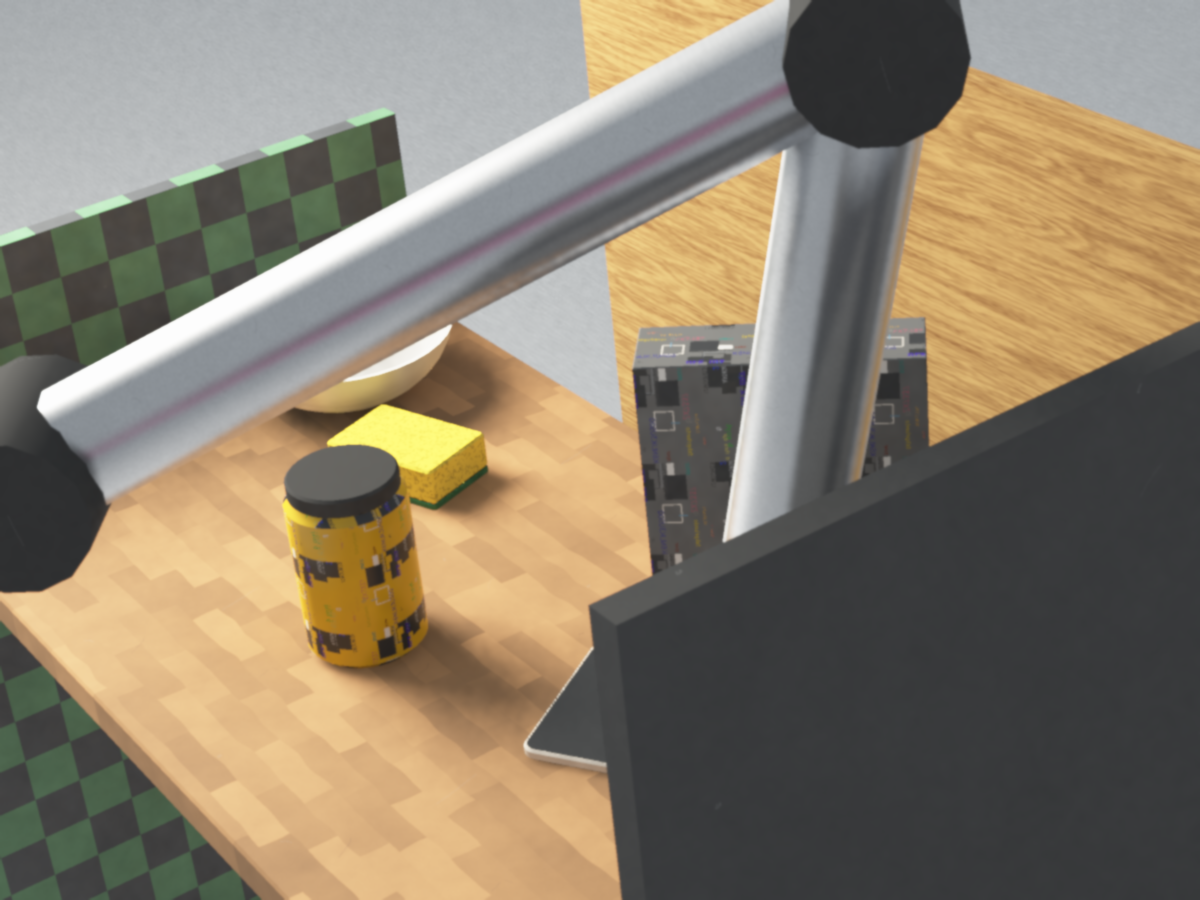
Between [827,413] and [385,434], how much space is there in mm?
799

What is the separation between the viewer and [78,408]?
3.869 feet

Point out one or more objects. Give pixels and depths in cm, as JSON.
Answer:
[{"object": "sponge", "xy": [423, 452], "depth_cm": 192.9}]

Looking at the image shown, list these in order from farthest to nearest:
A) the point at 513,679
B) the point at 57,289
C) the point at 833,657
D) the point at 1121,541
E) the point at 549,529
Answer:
the point at 57,289 → the point at 549,529 → the point at 513,679 → the point at 1121,541 → the point at 833,657

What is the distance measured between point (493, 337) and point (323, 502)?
2.329 m

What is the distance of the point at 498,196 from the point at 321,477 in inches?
23.21

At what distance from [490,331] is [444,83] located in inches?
45.75

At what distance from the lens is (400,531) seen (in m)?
1.700

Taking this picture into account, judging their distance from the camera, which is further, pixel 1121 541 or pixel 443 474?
pixel 443 474

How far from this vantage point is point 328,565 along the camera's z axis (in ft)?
5.544

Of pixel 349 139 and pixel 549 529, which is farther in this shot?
pixel 349 139

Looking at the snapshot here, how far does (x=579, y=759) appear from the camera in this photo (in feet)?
5.279

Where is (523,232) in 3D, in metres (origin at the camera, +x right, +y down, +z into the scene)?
(-0.036, -0.103, 1.144)

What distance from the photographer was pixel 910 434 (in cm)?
145.6

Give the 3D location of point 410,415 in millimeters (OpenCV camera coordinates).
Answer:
(-156, -28, 1985)

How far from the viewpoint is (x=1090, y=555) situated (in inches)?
44.95

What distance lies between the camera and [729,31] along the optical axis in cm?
113.9

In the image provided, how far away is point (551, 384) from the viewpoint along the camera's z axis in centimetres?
208.6
